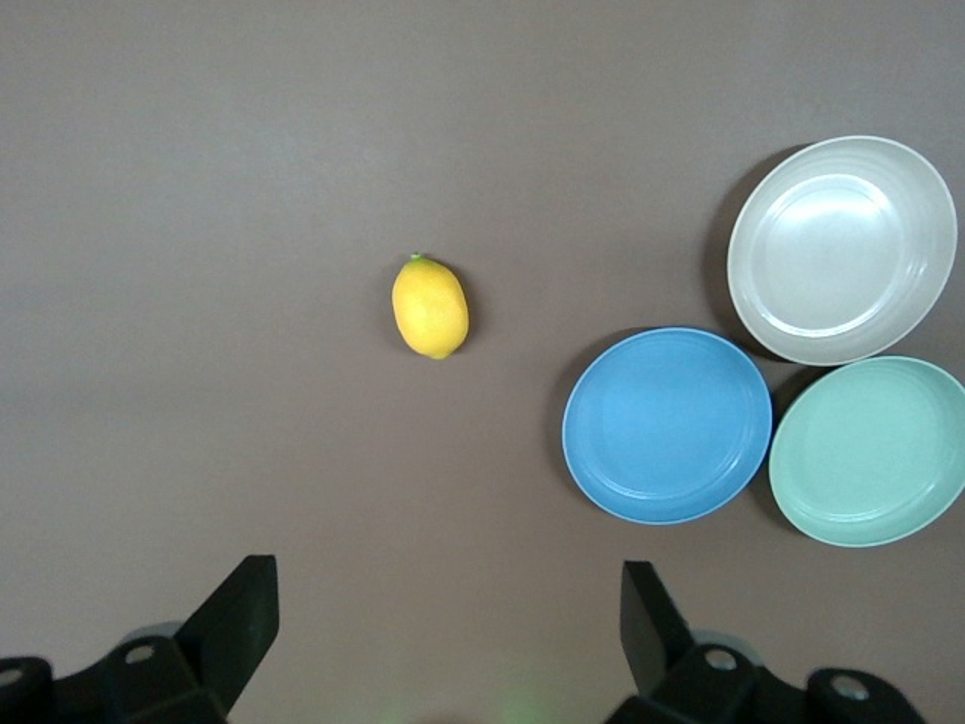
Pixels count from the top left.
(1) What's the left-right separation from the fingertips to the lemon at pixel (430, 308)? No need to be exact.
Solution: Left by 4 cm
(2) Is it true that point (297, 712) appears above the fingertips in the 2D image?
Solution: No
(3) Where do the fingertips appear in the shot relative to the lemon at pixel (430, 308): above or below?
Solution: Below
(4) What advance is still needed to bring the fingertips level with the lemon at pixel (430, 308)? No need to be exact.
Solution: About 33 cm
